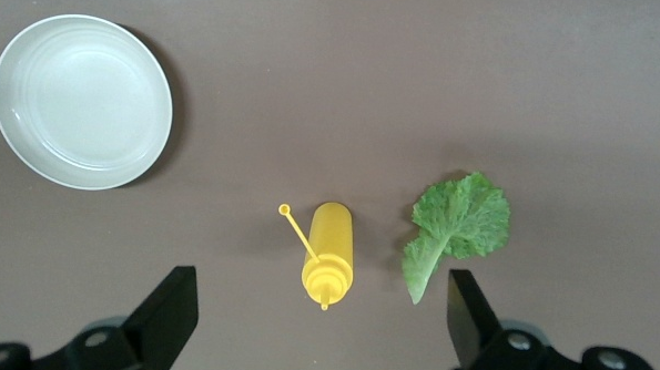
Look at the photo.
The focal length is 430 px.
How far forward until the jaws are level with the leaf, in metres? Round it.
0.33 meters
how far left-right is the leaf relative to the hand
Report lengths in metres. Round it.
right 0.14 meters
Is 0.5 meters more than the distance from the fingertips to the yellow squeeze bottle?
yes
